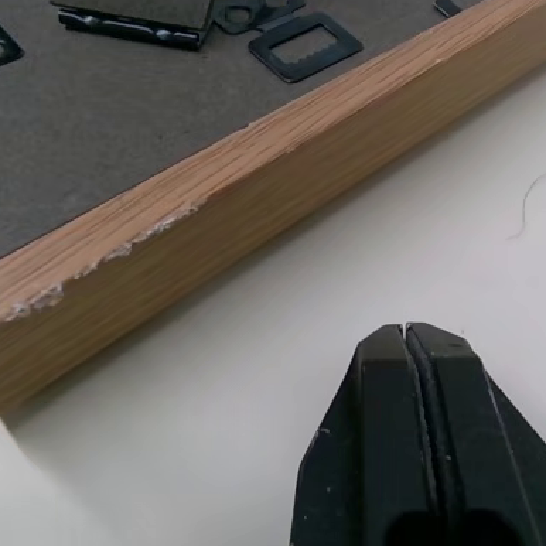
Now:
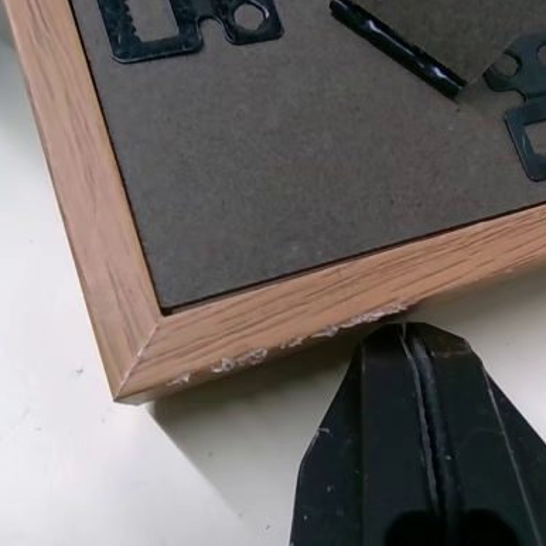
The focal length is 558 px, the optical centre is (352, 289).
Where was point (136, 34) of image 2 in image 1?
out of view
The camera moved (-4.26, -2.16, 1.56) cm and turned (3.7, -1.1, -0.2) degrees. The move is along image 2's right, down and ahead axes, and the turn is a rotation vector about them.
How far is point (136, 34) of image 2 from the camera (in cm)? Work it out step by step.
In image 1: out of view, so can't triangulate
Estimated depth ≈ 9.2 cm
